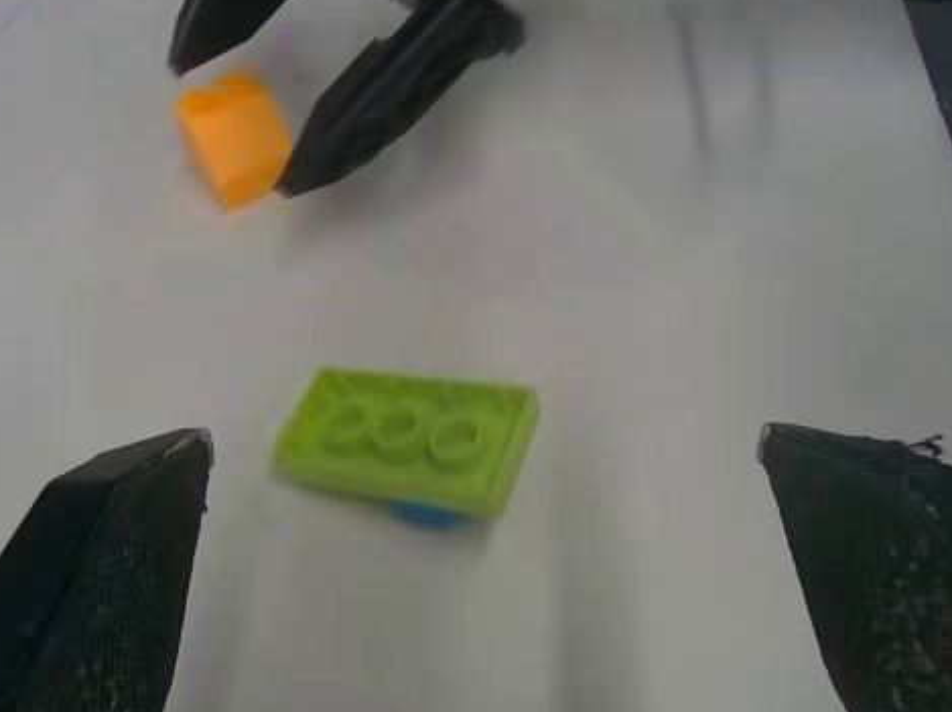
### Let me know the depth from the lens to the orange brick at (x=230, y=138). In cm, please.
26.4 centimeters

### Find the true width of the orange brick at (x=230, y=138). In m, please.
0.034 meters

